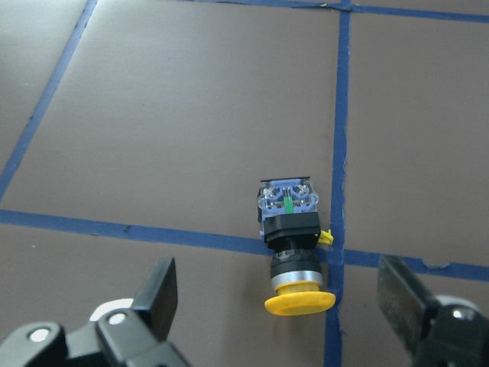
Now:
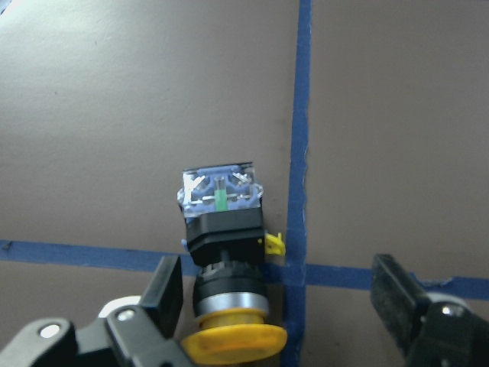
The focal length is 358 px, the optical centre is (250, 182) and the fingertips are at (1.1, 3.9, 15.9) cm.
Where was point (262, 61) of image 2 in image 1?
[309, 81]
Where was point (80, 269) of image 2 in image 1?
[182, 247]
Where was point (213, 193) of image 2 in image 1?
[283, 199]
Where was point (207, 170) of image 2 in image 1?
[277, 181]
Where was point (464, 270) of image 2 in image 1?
[459, 257]
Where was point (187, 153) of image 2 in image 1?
[253, 160]
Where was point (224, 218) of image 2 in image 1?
[292, 219]
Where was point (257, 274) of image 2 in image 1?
[315, 258]
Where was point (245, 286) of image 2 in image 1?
[308, 267]
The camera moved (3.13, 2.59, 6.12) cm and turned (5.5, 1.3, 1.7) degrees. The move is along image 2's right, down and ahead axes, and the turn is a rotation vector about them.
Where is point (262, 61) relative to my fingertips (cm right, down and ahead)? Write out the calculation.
Same point in image 1: (309, 81)
Lens distortion: small
Without the rotation = (309, 81) rotated by (-5.5, -1.3, -1.7) degrees = (297, 116)
Disparity in y = 116 − 61 = 55 px
Pixels from centre = 116 − 182 = -66 px
Depth = (focal length × move down − pixels from centre × move ahead) ÷ disparity = (358 × 2.59 − (-66) × 6.12) ÷ 55 = (927.22 − (-403.92)) ÷ 55 = 1331.14 ÷ 55 = 24.2 cm
Right of the camera = (x − centre x) × depth ÷ focal length = (262 − 250) × 24.2 ÷ 358 = 0.8 cm
Down from the camera = (y − centre y) × depth ÷ focal length = (61 − 182) × 24.2 ÷ 358 = -8.2 cm
From the fingertips = (right, down, depth) − fingertips = (0.8, -8.2, 24.2) − (1.1, 3.9, 15.9) = (-0.3, -12.1, 8.3) cm
Is that point where the fingertips would close? no
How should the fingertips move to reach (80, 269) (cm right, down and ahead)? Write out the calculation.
Same point in image 1: (182, 247)
Lens distortion: small
Without the rotation = (182, 247) rotated by (-5.5, -1.3, -1.7) degrees = (174, 286)
Disparity in x = 174 − 80 = 94 px
Pixels from centre = 174 − 250 = -76 px
Depth = (focal length × move right − pixels from centre × move ahead) ÷ disparity = (358 × 3.13 − (-76) × 6.12) ÷ 94 = (1120.54 − (-465.12)) ÷ 94 = 1585.66 ÷ 94 = 16.9 cm
Right of the camera = (x − centre x) × depth ÷ focal length = (80 − 250) × 16.9 ÷ 358 = -8.0 cm
Down from the camera = (y − centre y) × depth ÷ focal length = (269 − 182) × 16.9 ÷ 358 = 4.1 cm
From the fingertips = (right, down, depth) − fingertips = (-8.0, 4.1, 16.9) − (1.1, 3.9, 15.9) = (-9.1, 0.2, 1.0) cm
Is that point where the fingertips would close? no
